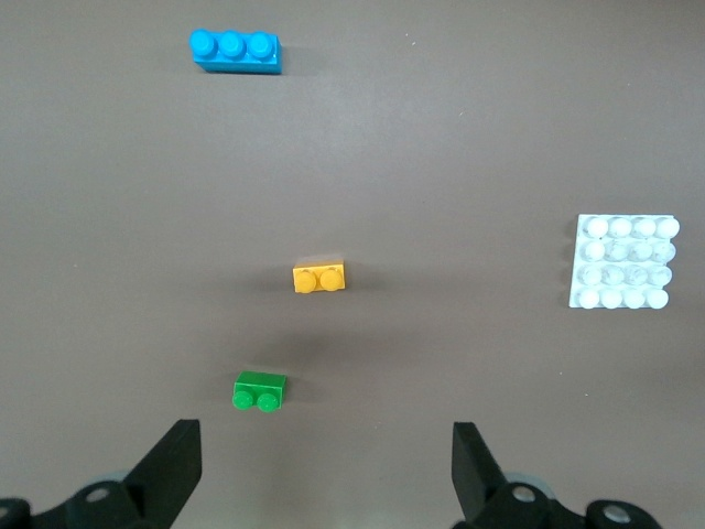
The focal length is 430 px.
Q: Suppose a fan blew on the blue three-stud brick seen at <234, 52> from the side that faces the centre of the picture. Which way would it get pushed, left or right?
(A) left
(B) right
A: A
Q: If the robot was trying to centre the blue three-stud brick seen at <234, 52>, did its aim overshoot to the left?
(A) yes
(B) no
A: B
